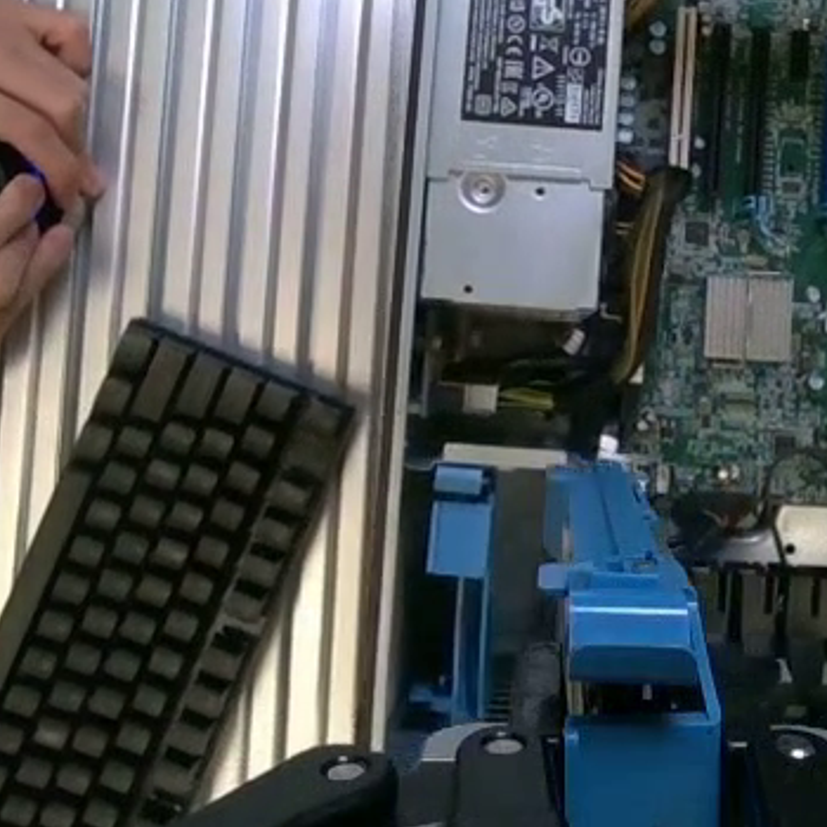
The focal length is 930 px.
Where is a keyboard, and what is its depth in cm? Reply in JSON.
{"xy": [185, 504], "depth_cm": 44.5}
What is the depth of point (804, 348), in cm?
47.7
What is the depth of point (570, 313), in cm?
33.2
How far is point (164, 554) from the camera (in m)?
0.44
